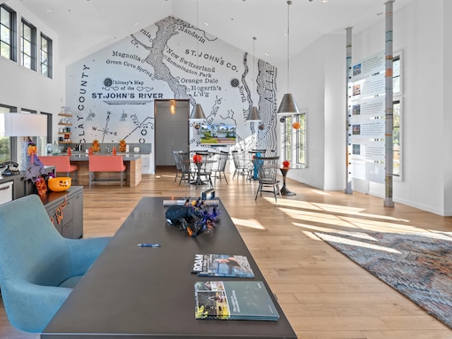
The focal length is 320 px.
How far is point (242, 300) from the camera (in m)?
1.043
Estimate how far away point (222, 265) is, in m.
1.323
